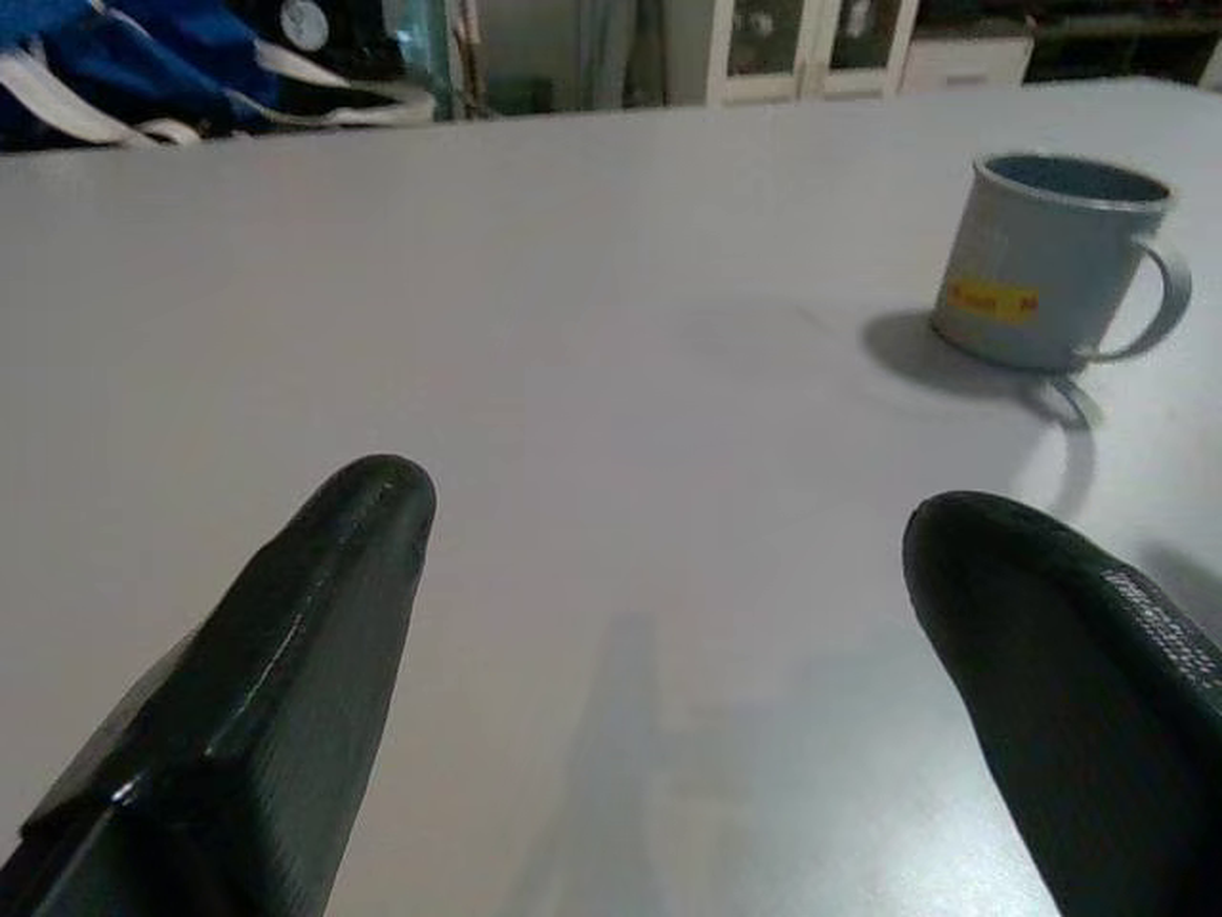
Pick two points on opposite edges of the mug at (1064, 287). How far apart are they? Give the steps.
Real size: about 10.4 cm
Endpoints: (1041, 373), (1100, 162)
Size in the image = sqrt((1100 - 1041)^2 + (373 - 162)^2) = 219 px
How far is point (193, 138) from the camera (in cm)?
62.3
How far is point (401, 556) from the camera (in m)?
0.090
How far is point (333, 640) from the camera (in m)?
0.069
